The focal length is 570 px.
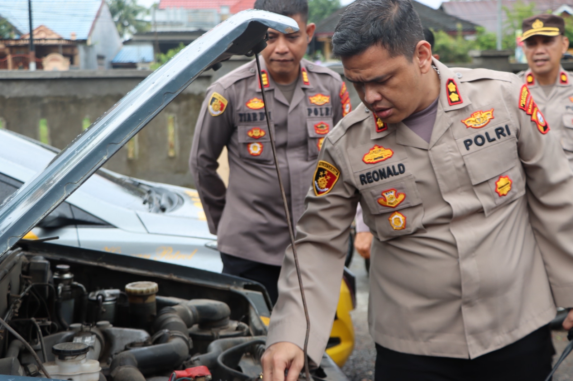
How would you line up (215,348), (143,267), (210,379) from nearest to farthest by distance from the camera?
1. (210,379)
2. (215,348)
3. (143,267)

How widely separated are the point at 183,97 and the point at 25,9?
521 cm

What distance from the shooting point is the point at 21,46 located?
51.0ft

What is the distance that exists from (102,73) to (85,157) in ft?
21.2

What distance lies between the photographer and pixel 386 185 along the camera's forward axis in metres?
1.62

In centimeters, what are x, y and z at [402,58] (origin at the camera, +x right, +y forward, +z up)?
(30, 146, 34)

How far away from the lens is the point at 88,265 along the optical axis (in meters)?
2.27

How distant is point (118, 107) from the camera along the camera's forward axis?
1.25m

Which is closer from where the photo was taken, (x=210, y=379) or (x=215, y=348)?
(x=210, y=379)

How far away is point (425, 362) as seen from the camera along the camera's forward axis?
163cm

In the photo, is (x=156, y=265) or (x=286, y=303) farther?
(x=156, y=265)

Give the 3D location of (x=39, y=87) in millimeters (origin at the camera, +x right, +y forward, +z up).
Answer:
(-2994, 6945, 1259)

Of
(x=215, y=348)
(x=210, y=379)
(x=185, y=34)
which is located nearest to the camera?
(x=210, y=379)

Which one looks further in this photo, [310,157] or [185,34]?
[185,34]

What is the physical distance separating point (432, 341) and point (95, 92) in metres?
6.39

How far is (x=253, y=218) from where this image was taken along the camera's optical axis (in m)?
2.66

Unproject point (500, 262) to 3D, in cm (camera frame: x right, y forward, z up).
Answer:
(59, 157, -20)

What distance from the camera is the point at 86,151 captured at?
3.54 feet

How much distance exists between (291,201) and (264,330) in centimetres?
75

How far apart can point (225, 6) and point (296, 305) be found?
27.7 meters

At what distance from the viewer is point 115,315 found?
2055mm

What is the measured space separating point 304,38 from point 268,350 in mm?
1583

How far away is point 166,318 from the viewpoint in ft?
6.39
